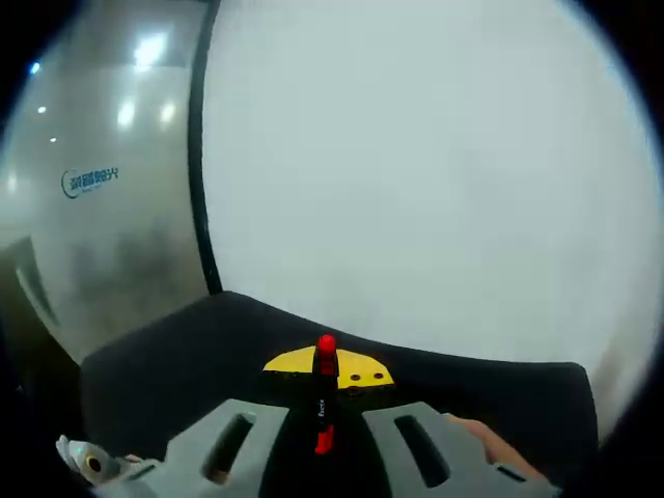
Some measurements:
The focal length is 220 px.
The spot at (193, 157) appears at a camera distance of 666 mm.
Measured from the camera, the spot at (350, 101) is 356 mm away.
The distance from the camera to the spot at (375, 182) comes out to 384 mm.
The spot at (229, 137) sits 564 mm from the camera.
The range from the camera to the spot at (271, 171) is 509 mm.
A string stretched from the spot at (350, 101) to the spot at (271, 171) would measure 257 mm.
